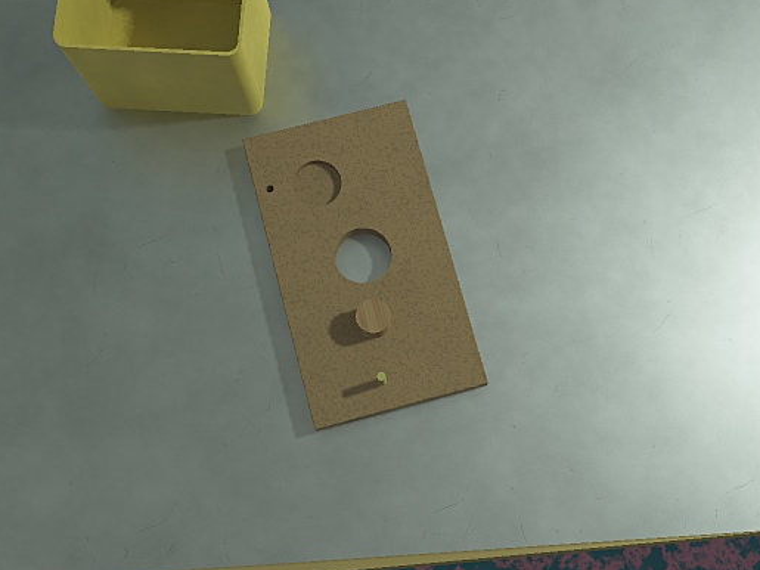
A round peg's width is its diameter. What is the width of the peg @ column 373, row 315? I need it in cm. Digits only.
2.2

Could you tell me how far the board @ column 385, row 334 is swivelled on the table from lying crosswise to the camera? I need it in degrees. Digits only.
75

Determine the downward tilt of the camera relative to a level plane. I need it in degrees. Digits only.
75

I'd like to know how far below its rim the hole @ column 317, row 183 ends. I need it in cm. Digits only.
0.5

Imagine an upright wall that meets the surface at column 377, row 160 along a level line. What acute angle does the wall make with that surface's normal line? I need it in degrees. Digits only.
0

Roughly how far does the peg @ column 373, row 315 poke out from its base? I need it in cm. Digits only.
1.6

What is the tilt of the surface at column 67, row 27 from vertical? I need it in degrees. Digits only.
0

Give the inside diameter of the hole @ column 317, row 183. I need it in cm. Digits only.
3.2

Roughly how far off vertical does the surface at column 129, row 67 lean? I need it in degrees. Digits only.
0

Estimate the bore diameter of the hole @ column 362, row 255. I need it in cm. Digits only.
3.7

